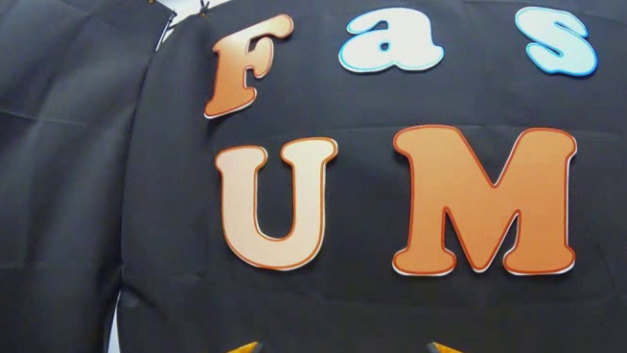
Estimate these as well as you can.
The depth at the point at column 562, row 219 is 12 in.
The point at column 430, row 264 sits 14 in from the camera.
Seen from the camera, the point at column 494, row 222 lies at a depth of 13 in.
The estimated distance from the point at column 602, row 237 to the point at column 277, row 247 is 19 in.
Straight-line distance, the point at column 537, row 35 to the point at column 494, row 222: 14 in.
